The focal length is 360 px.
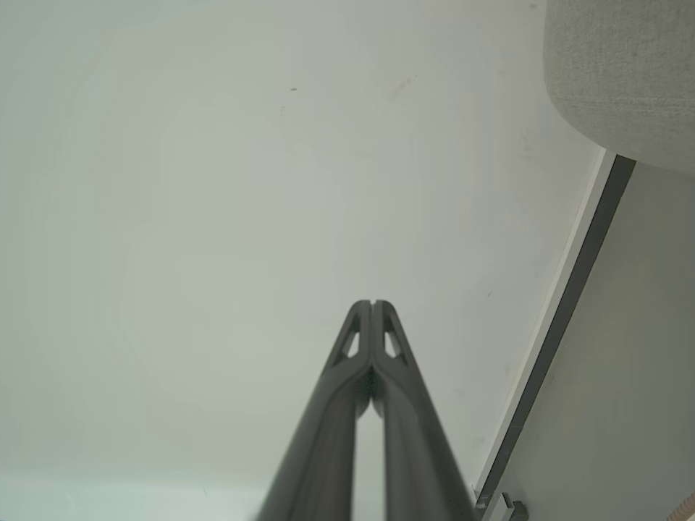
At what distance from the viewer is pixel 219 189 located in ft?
2.04

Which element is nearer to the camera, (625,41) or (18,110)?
(625,41)

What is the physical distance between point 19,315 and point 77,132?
40.8cm

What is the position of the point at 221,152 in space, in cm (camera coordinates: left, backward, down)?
(20.0, -59.6, -17.2)

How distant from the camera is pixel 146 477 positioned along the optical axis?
3.069ft

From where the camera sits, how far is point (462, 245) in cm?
65.6

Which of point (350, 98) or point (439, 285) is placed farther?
point (439, 285)

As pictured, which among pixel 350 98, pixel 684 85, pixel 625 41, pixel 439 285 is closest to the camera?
pixel 684 85

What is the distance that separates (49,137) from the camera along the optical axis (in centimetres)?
58.8

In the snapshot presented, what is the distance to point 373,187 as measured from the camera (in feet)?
2.01

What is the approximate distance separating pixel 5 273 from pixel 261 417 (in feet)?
1.90

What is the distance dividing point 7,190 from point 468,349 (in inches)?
35.55

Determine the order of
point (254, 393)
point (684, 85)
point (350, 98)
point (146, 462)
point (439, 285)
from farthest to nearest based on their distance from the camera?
point (146, 462)
point (254, 393)
point (439, 285)
point (350, 98)
point (684, 85)

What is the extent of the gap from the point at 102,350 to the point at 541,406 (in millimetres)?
996

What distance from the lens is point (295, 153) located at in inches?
23.38

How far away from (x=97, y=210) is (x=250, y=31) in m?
0.39

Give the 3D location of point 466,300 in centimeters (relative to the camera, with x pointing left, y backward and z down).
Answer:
(-24.3, -70.4, 8.2)

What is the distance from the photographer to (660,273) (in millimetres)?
513

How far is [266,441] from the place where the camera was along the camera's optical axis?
880mm

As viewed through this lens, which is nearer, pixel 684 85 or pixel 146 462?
pixel 684 85

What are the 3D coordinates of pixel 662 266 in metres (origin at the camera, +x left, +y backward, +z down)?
(-0.498, -0.509, 0.007)

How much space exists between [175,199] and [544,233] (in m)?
0.66

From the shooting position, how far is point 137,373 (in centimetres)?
78.6
